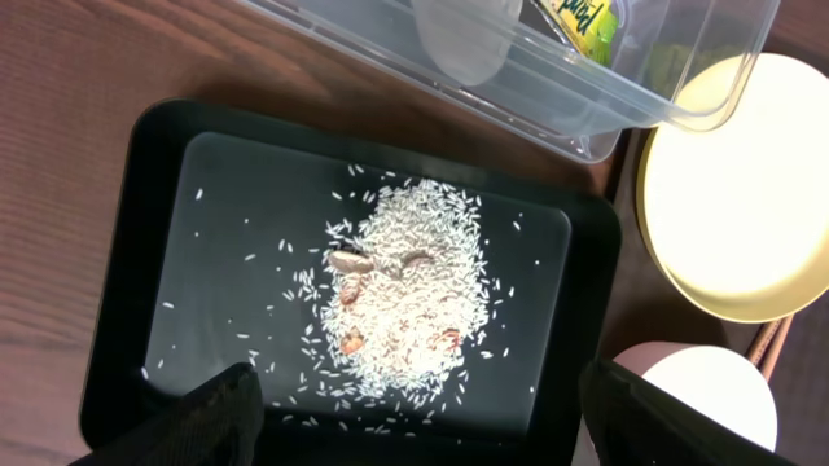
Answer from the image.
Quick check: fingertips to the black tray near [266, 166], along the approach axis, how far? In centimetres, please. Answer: Close to 17.1 centimetres.
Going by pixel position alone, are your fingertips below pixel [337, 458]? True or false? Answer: False.
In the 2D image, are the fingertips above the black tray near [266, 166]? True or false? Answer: False.
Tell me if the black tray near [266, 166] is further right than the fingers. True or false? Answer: False.
